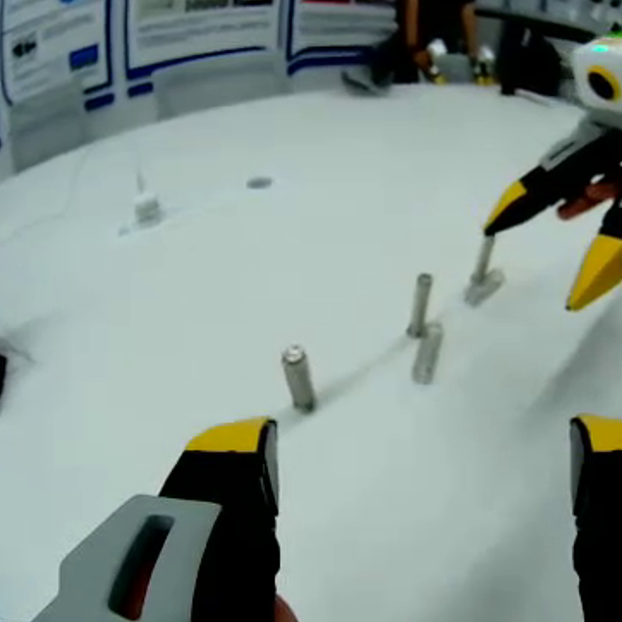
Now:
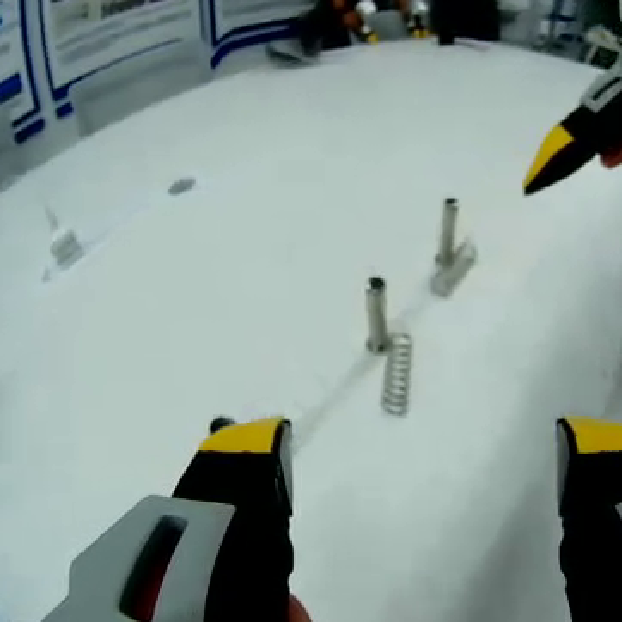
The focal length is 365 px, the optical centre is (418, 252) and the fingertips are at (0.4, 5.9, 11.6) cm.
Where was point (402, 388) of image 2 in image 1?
[430, 370]
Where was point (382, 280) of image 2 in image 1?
[430, 277]
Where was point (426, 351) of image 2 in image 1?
[454, 346]
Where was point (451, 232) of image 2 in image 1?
[486, 258]
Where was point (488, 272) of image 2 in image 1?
[513, 294]
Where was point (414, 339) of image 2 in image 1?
[445, 334]
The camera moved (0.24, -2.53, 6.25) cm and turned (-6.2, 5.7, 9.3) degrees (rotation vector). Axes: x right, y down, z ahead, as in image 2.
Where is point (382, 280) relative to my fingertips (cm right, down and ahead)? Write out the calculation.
Match in image 1: (430, 277)
Lens distortion: small
Without the rotation = (430, 277) rotated by (6.2, -5.7, -9.3) degrees = (394, 238)
Disparity in y = 238 − 280 = -42 px
Pixels from centre = 238 − 252 = -14 px
Depth = (focal length × move down − pixels from centre × move ahead) / disparity = (365 × (-2.53) − (-14) × 6.25) / (-42) = (-923.45 − (-87.5)) / (-42) = -835.95 / (-42) = 19.9 cm
Right of the camera = (x − centre x) × depth / focal length = (382 − 418) × 19.9 / 365 = -2.0 cm
Down from the camera = (y − centre y) × depth / focal length = (280 − 252) × 19.9 / 365 = 1.5 cm
From the fingertips = (right, down, depth) − fingertips = (-2.0, 1.5, 19.9) − (0.4, 5.9, 11.6) = (-2.4, -4.4, 8.3) cm
Would closing now pinch that exact spot? no
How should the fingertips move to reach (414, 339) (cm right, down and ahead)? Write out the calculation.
Match in image 1: (445, 334)
Lens distortion: small
Without the rotation = (445, 334) rotated by (6.2, -5.7, -9.3) degrees = (418, 291)
Disparity in y = 291 − 339 = -48 px
Pixels from centre = 291 − 252 = 39 px
Depth = (focal length × move down − pixels from centre × move ahead) / disparity = (365 × (-2.53) − 39 × 6.25) / (-48) = (-923.45 − 243.75) / (-48) = -1167.2 / (-48) = 24.3 cm
Right of the camera = (x − centre x) × depth / focal length = (414 − 418) × 24.3 / 365 = -0.3 cm
Down from the camera = (y − centre y) × depth / focal length = (339 − 252) × 24.3 / 365 = 5.8 cm
From the fingertips = (right, down, depth) − fingertips = (-0.3, 5.8, 24.3) − (0.4, 5.9, 11.6) = (-0.7, -0.1, 12.7) cm
Would closing now pinch that exact spot? no
